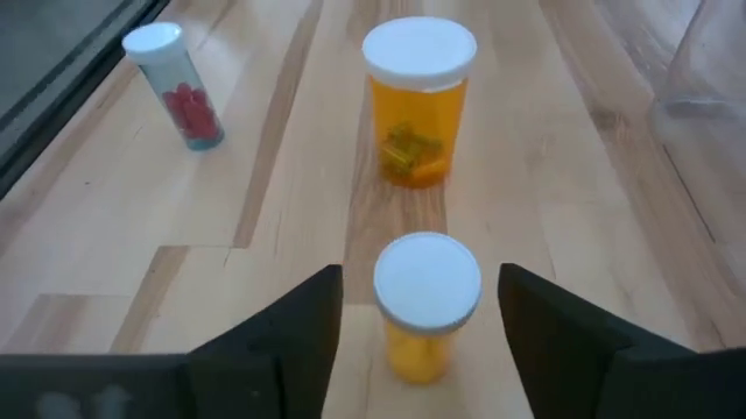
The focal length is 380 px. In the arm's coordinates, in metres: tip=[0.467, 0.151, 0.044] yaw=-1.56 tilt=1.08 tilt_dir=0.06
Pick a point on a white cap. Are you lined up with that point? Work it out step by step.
White cap: at (426, 277)
Where the gripper would land if lowered vertically: (411, 275)
Offset right in the picture ≈ 0.003 m
Offset up in the picture ≈ -0.009 m
Picture right, in the arm's axes = (cos(yaw), sin(yaw)) = (cos(-1.56), sin(-1.56)) = (0.011, -1.000)
Picture up, in the arm's axes = (-sin(yaw), cos(yaw)) = (1.000, 0.011)
Move = offset right × picture right + offset up × picture up = 0.003 × (0.011, -1.000) + (-0.009) × (1.000, 0.011) = (-0.009, -0.003) m
Goal = tip + move = (0.467, 0.151) + (-0.009, -0.003) = (0.458, 0.148) m
Length of the move = √((-0.009)² + (-0.003)²) = 0.009 m
Lined up (within 0.02 m)? 0.009 < 0.02, so yes
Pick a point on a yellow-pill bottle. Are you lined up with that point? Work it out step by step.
Yellow-pill bottle: at (417, 48)
Where the gripper would land if lowered vertically: (411, 275)
Offset right in the picture ≈ 0.008 m
Offset up in the picture ≈ 0.086 m
Picture right, in the arm's axes = (cos(yaw), sin(yaw)) = (cos(-1.56), sin(-1.56)) = (0.011, -1.000)
Picture up, in the arm's axes = (-sin(yaw), cos(yaw)) = (1.000, 0.011)
Move = offset right × picture right + offset up × picture up = 0.008 × (0.011, -1.000) + 0.086 × (1.000, 0.011) = (0.086, -0.007) m
Goal = tip + move = (0.467, 0.151) + (0.086, -0.007) = (0.553, 0.144) m
Length of the move = √(0.086² + (-0.007)²) = 0.086 m
Lined up (within 0.02 m)? 0.086 ≥ 0.02, so no
